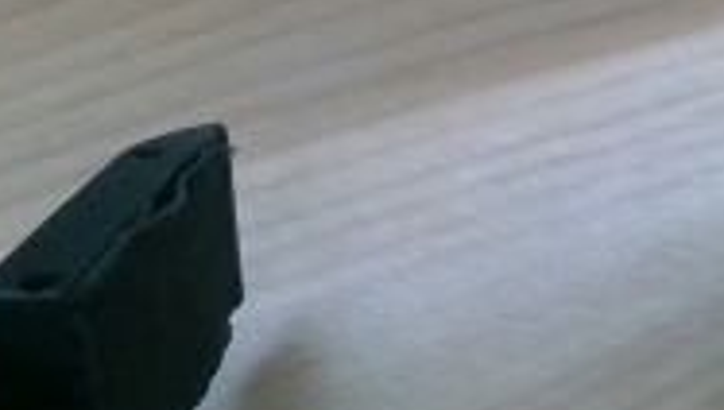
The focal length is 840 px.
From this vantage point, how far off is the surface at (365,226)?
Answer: 12 centimeters
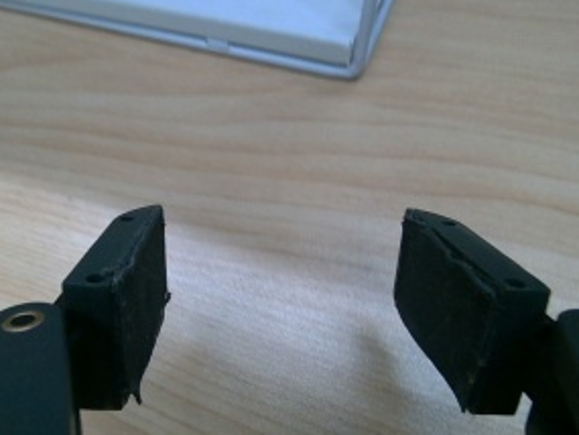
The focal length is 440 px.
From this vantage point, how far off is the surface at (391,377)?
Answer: 11 centimeters
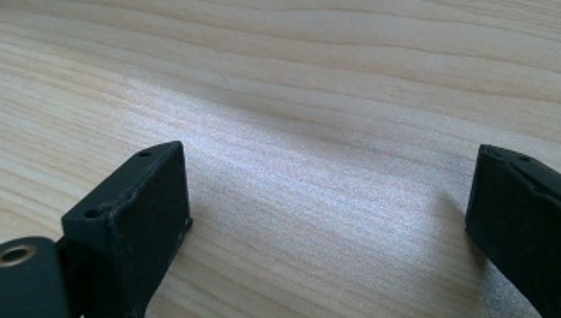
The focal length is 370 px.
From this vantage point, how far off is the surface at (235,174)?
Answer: 11 centimeters
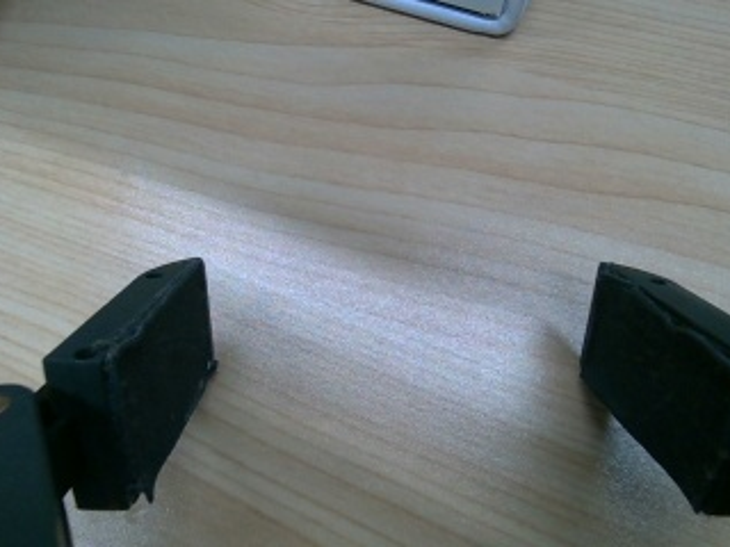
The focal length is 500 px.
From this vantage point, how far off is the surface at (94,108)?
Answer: 13 centimeters
